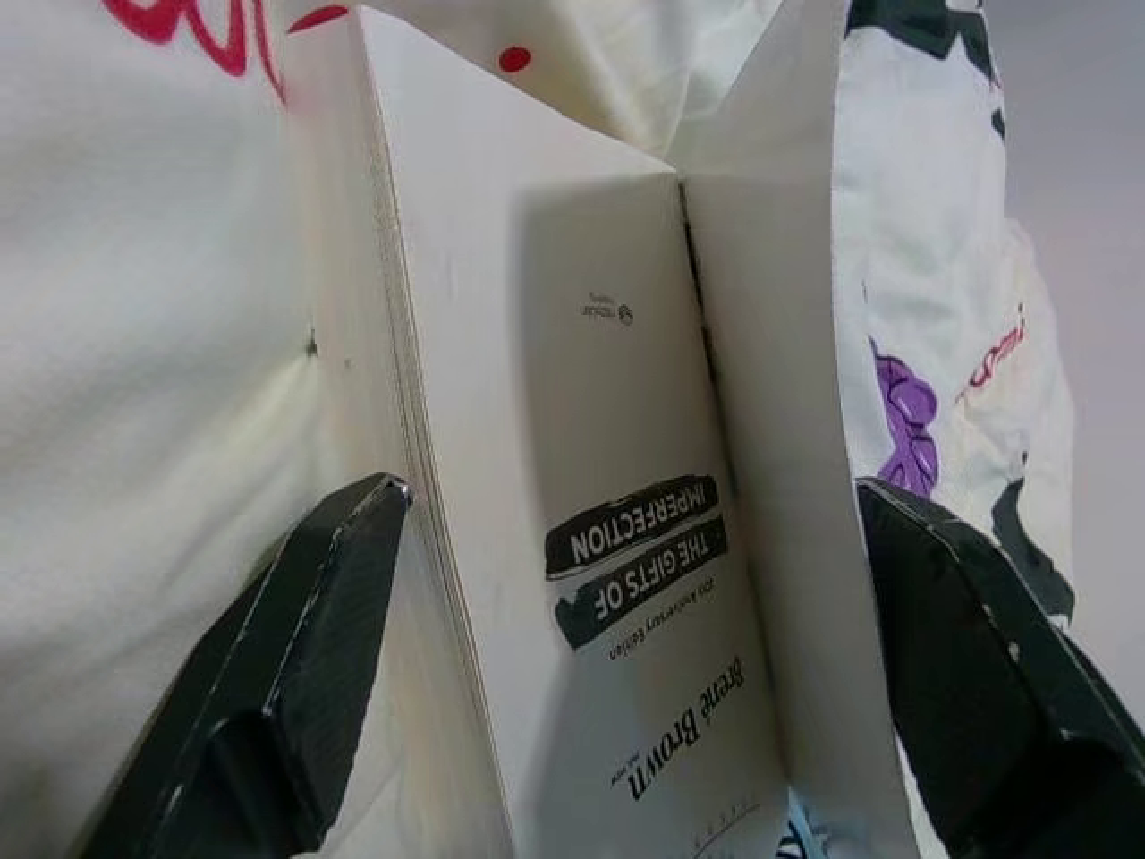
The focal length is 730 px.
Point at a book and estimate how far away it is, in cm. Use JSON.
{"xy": [575, 331], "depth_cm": 12.6}
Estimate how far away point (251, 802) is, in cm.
7.0
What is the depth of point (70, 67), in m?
0.075
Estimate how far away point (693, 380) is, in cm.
14.3
